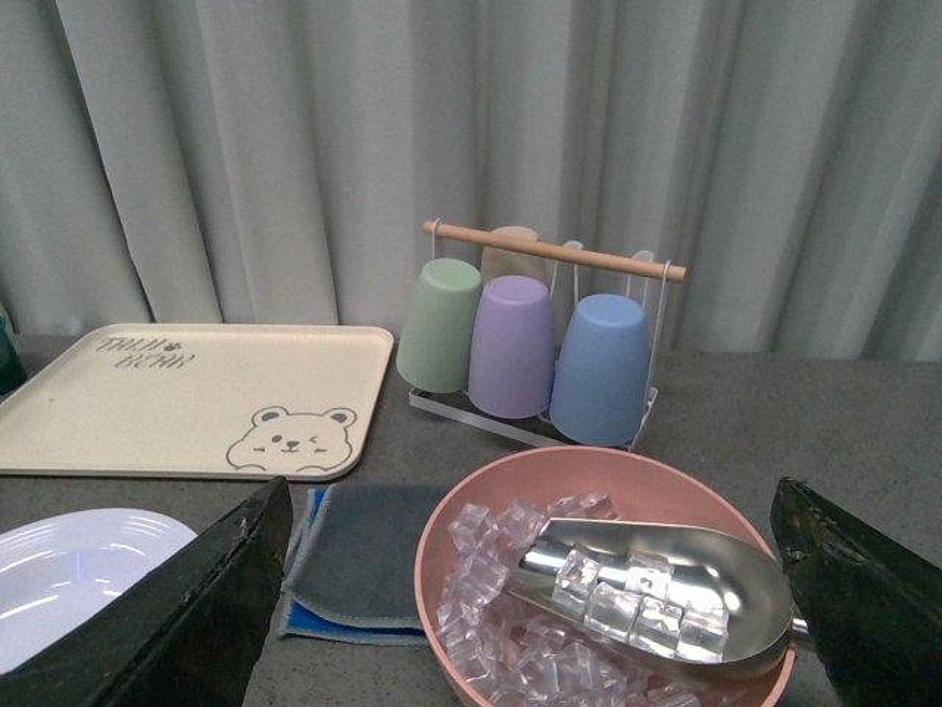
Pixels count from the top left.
Is moving up or moving down in the wrist cam view what aims the gripper at the metal scoop at (664, 589)?
down
Right or left: which way to slide the gripper toward the metal scoop at (664, 589)?
right
Along the line the hand is pointing, how far ahead of the fingertips does the metal scoop at (664, 589) lie? Give it in inches.
5.4 inches
